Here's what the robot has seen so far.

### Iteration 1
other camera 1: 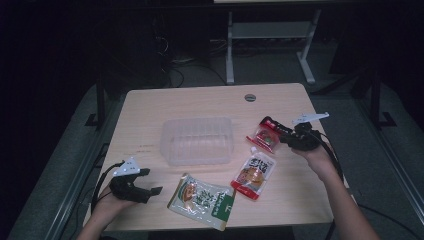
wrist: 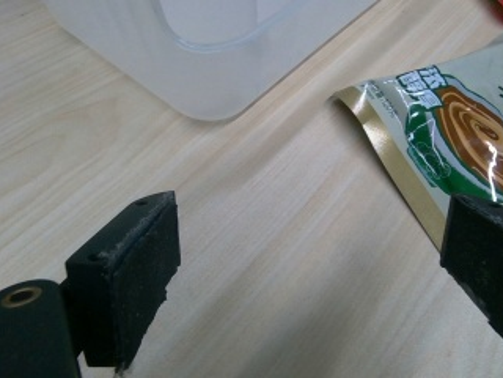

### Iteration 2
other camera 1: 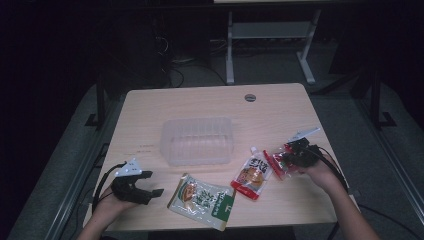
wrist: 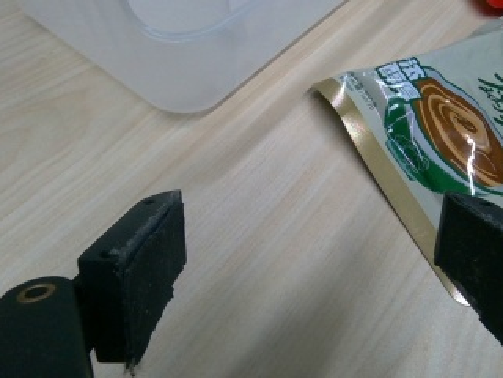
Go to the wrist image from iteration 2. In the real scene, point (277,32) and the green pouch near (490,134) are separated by 11.2 cm, point to point.

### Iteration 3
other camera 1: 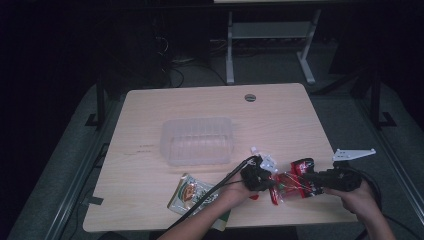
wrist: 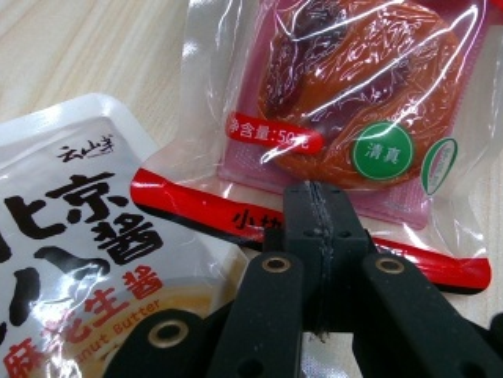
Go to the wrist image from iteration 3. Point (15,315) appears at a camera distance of 8.4 cm.
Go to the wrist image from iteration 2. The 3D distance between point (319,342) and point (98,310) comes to 8.2 cm.
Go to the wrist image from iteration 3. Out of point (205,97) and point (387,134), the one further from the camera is point (205,97).
